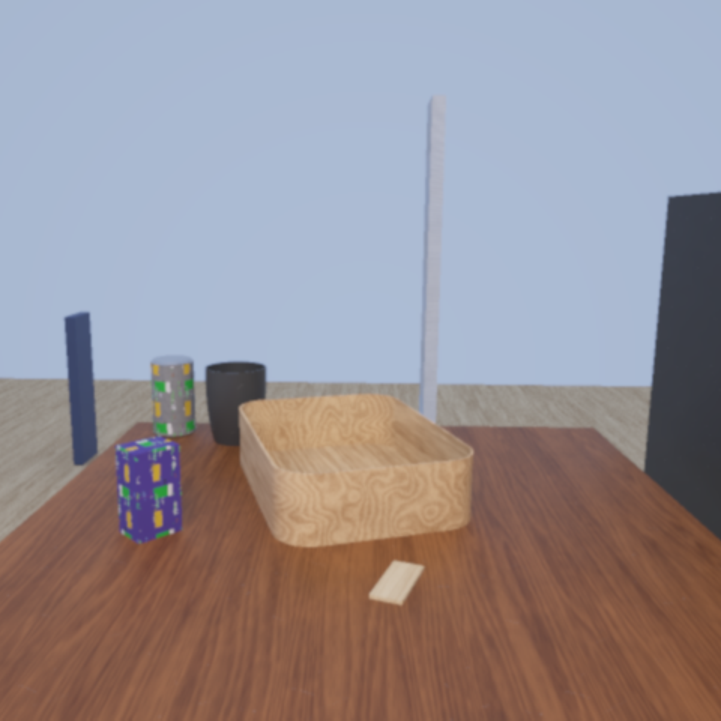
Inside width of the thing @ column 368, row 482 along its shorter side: 22.9cm
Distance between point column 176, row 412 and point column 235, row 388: 12.0cm
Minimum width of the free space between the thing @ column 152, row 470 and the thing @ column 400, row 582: 24.1cm
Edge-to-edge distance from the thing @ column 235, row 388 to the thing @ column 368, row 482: 3.6cm
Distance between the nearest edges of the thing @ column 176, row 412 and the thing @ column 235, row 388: 3.0cm
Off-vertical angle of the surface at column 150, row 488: 0 deg
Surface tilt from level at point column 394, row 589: 0 deg
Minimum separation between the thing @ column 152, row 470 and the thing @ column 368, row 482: 9.3cm
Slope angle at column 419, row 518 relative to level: 90 deg
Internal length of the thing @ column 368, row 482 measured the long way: 32.4cm
